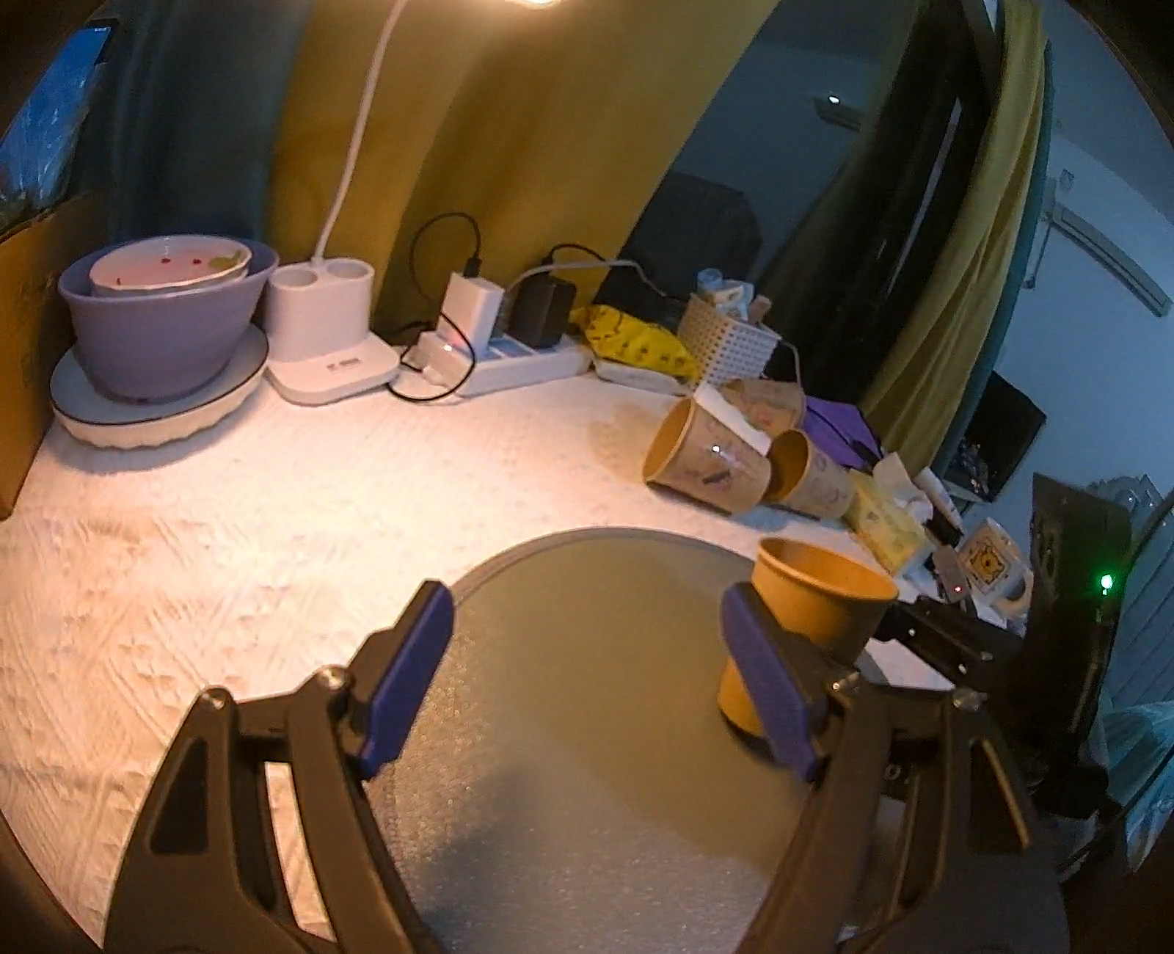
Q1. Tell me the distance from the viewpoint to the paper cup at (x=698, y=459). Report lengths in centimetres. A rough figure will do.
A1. approximately 31 cm

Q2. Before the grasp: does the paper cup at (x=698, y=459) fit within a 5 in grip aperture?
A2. yes

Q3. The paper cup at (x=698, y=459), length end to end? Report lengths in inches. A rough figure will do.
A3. approximately 4 in

